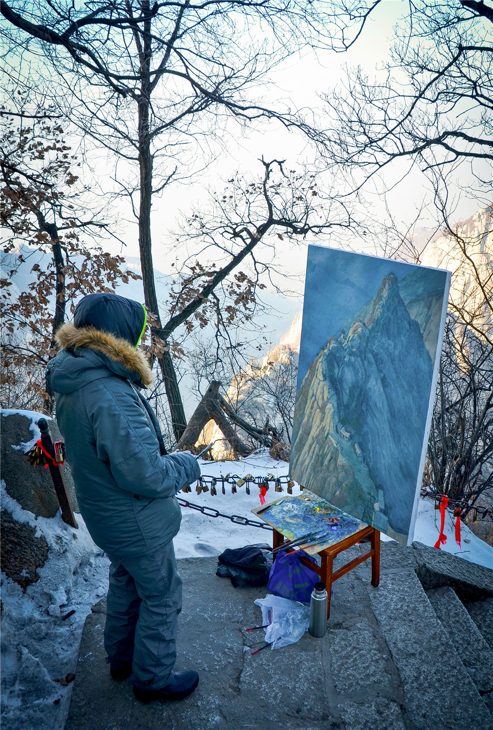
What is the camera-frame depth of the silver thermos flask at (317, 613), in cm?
250.8
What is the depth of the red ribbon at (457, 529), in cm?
331.2
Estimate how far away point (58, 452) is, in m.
2.941
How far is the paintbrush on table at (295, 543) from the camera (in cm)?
265.2
